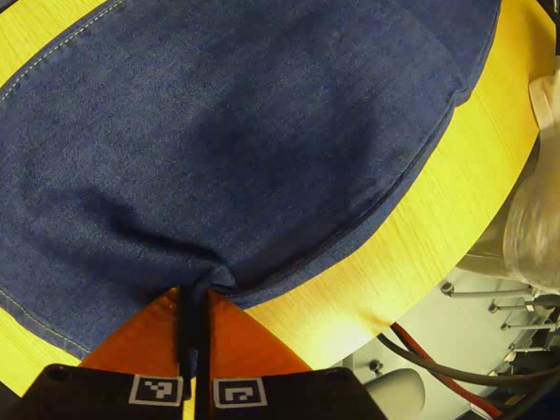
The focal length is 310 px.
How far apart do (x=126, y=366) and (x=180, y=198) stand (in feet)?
0.29

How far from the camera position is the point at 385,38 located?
0.511 feet

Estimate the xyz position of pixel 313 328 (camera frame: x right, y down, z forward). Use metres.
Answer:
(0.023, 0.077, 0.162)

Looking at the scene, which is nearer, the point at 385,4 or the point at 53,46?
the point at 53,46

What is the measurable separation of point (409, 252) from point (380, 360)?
111.8cm

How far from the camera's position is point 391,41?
157mm

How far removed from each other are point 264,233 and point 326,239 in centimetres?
3.2

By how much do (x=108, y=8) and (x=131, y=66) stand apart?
5.3 cm

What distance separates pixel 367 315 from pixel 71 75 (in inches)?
9.13

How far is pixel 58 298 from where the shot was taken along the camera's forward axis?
0.408 ft

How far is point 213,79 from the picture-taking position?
0.14 metres

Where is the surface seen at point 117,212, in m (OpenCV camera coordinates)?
(-0.078, 0.003, 0.130)

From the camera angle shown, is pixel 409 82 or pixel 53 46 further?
pixel 409 82

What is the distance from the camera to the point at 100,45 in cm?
11.8

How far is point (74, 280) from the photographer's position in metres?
0.13

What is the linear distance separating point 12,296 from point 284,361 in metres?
0.15

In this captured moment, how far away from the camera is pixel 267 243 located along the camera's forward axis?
0.15 meters

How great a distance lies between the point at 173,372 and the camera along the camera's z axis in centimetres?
7.6

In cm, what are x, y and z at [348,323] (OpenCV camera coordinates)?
(4.5, 7.7, 16.7)

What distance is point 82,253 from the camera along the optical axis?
126 millimetres
